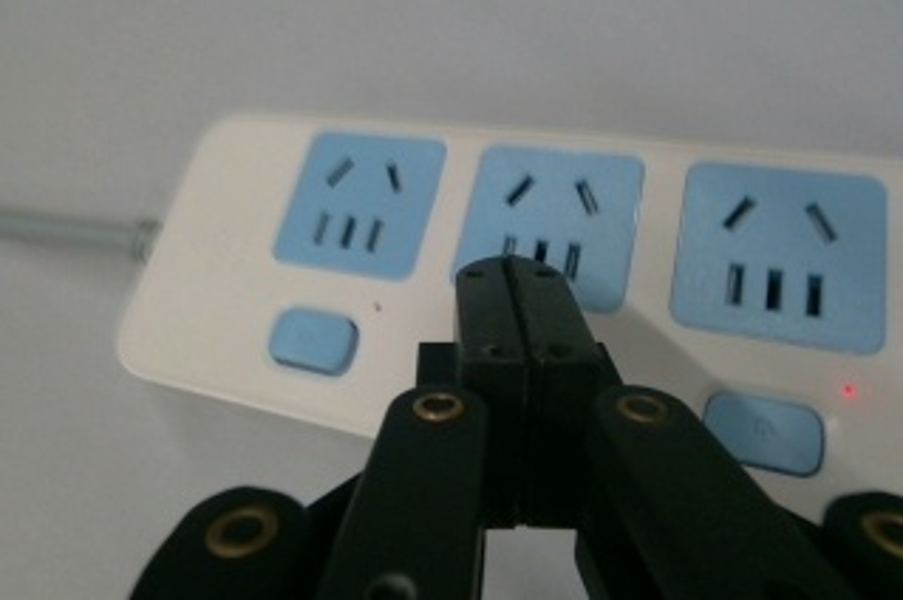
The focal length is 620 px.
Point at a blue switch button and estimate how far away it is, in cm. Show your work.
Location: (768, 431)
Opposite edges: (758, 465), (770, 401)
Size in pixels = √((770 - 758)² + (465 - 401)²) = 65 px
Physical size ≈ 1.1 cm
Distance from the camera = focal length · physical size / size in pixels = 620 · 1.1 / 65 = 10.5 cm
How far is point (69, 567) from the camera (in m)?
0.152
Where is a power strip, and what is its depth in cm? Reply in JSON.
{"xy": [777, 273], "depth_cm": 10.9}
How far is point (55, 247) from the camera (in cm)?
19.4
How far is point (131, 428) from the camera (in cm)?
16.3
